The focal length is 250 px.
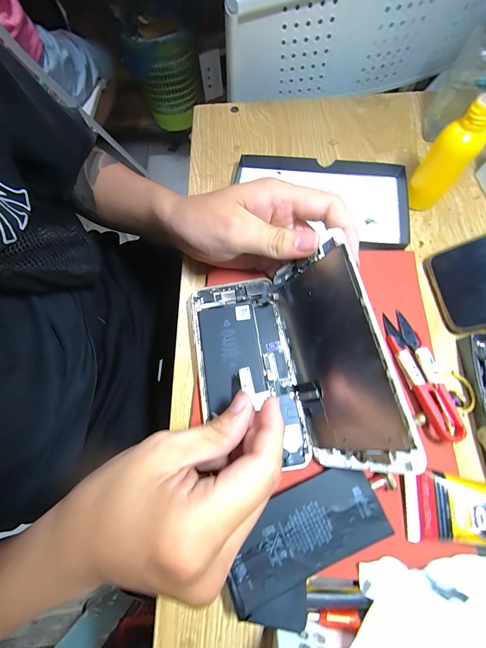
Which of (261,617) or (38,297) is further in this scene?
(38,297)

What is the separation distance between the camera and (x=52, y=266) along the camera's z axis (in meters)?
0.242

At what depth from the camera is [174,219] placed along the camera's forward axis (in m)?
0.199

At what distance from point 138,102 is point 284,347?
1.744 m

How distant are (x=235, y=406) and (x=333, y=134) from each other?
1.117 feet

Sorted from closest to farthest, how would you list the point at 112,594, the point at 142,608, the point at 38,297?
1. the point at 38,297
2. the point at 142,608
3. the point at 112,594

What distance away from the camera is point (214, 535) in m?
0.106

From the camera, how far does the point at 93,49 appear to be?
0.897 meters

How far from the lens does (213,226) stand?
7.02 inches

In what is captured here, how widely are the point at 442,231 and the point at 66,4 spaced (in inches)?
79.98

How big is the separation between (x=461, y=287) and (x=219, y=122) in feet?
1.135

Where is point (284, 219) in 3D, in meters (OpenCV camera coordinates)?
(0.030, -0.077, 0.185)

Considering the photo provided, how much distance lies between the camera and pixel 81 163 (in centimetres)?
29.2

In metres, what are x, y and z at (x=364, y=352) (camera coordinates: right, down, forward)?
(0.074, 0.017, 0.152)

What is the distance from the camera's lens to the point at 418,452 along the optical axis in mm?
129

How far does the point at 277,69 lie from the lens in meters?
0.357

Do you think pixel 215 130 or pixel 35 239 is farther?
pixel 215 130

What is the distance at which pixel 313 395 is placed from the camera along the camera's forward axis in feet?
0.594

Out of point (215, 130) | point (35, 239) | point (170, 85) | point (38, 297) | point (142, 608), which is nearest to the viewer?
point (35, 239)

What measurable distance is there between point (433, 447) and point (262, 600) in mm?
153

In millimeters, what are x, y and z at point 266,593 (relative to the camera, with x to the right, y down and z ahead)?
(14, 164, 153)

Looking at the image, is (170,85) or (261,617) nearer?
(261,617)

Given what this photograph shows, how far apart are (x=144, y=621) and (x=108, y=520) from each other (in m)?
0.686
